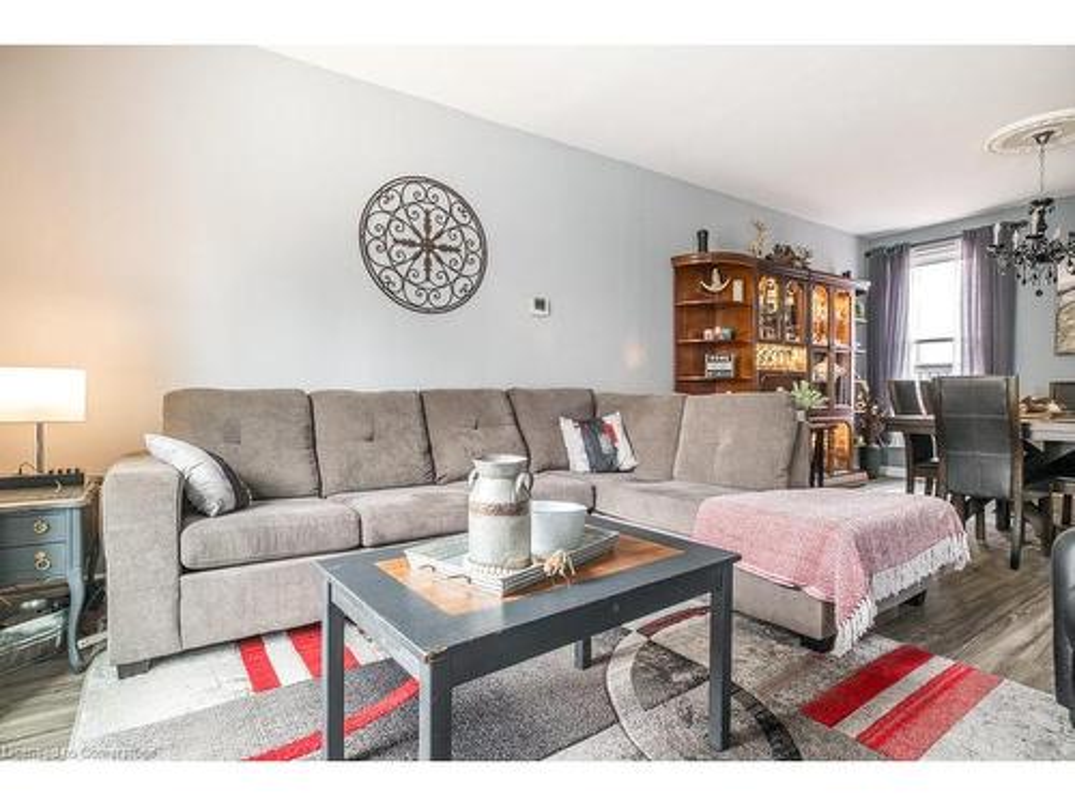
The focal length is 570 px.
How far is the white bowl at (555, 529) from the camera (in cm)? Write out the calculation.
Edges: (543, 499), (543, 559)
Real size ≈ 13.6 cm
Apparent size = 559 − 499 = 60 px
Depth = focal length × real size ÷ apparent size = 570 × 13.6 ÷ 60 = 129.2 cm
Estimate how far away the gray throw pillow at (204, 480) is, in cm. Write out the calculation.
Edges: (159, 434), (224, 515)
Real size ≈ 35.5 cm
Apparent size = √((224 − 159)² + (515 − 434)²) = 104 px
Depth = focal length × real size ÷ apparent size = 570 × 35.5 ÷ 104 = 194.6 cm
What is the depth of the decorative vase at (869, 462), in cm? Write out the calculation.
Edges: (867, 444), (871, 479)
Real size ≈ 34.9 cm
Apparent size = √((871 − 867)² + (479 − 444)²) = 35 px
Depth = focal length × real size ÷ apparent size = 570 × 34.9 ÷ 35 = 568.4 cm
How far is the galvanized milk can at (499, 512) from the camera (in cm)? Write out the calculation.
Edges: (500, 454), (499, 570)
Real size ≈ 24.6 cm
Apparent size = √((500 − 499)² + (570 − 454)²) = 116 px
Depth = focal length × real size ÷ apparent size = 570 × 24.6 ÷ 116 = 120.9 cm
